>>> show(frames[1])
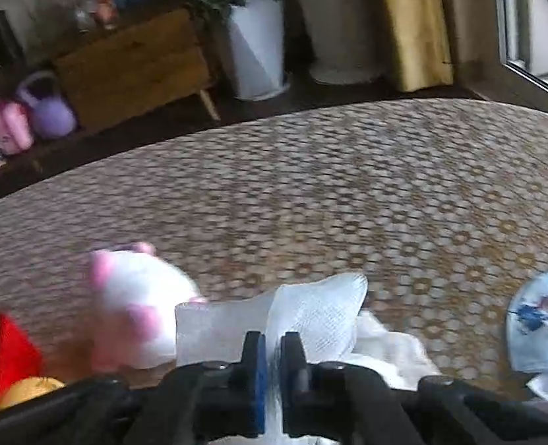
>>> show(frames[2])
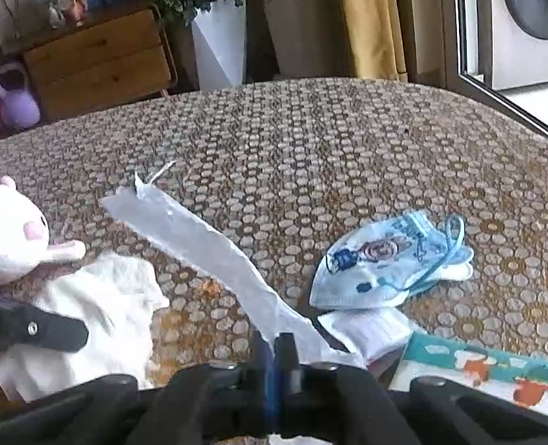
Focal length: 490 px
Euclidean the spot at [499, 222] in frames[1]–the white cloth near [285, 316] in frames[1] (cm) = 31.8
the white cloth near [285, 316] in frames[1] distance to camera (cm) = 17.7
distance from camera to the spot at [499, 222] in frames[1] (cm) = 41.9
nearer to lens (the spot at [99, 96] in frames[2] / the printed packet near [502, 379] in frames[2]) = printed packet near [502, 379] in frames[2]
